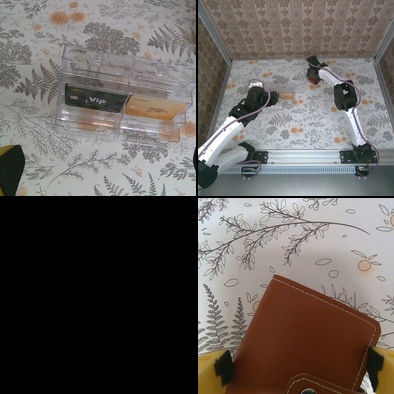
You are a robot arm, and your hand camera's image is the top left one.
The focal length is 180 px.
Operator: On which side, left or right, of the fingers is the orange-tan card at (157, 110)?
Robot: right
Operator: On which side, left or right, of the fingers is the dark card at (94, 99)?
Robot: left
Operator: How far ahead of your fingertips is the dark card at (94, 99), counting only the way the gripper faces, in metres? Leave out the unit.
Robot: 0.157
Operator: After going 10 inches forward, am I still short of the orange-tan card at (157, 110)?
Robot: nope
